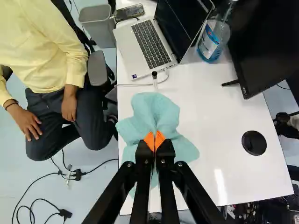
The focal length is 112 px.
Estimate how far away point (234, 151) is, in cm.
40.2
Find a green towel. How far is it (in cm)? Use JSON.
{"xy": [154, 109], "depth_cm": 25.3}
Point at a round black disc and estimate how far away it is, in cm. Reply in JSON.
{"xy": [254, 142], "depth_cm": 40.3}
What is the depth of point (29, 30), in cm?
41.6
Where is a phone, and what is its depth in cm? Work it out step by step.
Pixel: (130, 11)
Edge pixels: (114, 16), (143, 8)
Span in the image = √((143 - 114)² + (16 - 8)²) = 30 px
Real span ≈ 15.8 cm
Distance = focal length · real span / span in the image = 112 · 15.8 / 30 = 59.0 cm
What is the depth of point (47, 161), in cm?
119.7
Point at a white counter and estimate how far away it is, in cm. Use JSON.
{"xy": [214, 172], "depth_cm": 39.0}
